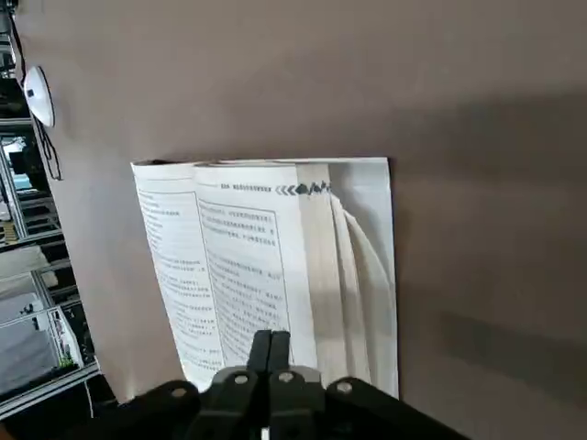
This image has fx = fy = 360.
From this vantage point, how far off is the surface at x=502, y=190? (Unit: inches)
5.5 in
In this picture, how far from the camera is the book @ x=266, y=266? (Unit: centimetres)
20.7 cm
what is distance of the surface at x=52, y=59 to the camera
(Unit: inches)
27.6 in
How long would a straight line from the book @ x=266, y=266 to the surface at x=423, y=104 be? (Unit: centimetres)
11.9 cm
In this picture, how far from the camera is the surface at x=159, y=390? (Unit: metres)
0.103 m
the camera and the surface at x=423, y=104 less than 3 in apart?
no
